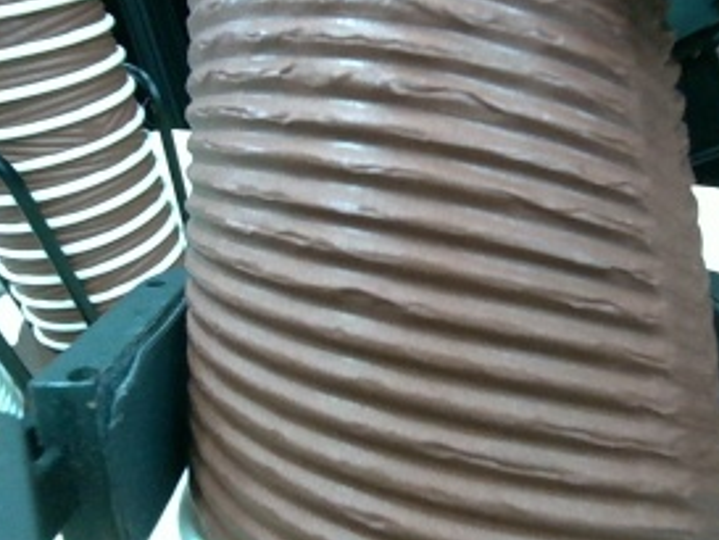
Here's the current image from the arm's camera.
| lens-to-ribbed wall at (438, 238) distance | 53 millimeters |
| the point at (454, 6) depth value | 54 millimeters |
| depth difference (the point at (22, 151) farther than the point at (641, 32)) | 174 millimeters |
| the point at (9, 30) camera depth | 213 millimeters |
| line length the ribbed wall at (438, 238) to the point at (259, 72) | 27 millimeters |
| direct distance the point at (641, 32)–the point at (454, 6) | 22 millimeters |
